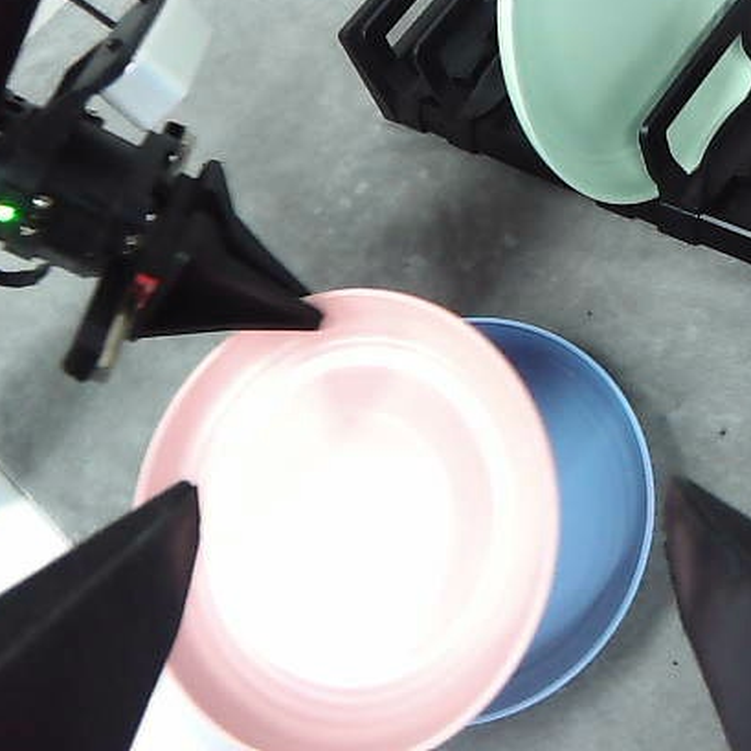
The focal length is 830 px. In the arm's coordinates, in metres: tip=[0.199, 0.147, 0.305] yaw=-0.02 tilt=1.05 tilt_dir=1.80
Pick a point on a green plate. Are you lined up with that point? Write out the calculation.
Green plate: at (638, 8)
Going straight down, the gripper lands: below the image
Offset right in the image ≈ 0.043 m
Offset up in the image ≈ 0.333 m
Image right, in the arm's axes = (cos(yaw), sin(yaw)) = (cos(-0.02), sin(-0.02)) = (1.000, -0.020)
Image up, in the arm's axes = (-sin(yaw), cos(yaw)) = (0.020, 1.000)
Move = offset right × image right + offset up × image up = 0.043 × (1.000, -0.020) + 0.333 × (0.020, 1.000) = (0.050, 0.332) m
New position = tip + move = (0.199, 0.147) + (0.050, 0.332) = (0.249, 0.479) m
Length of the move = √(0.050² + 0.332²) = 0.336 m
Lined up (within 0.02 m)? 0.336 ≥ 0.02, so no
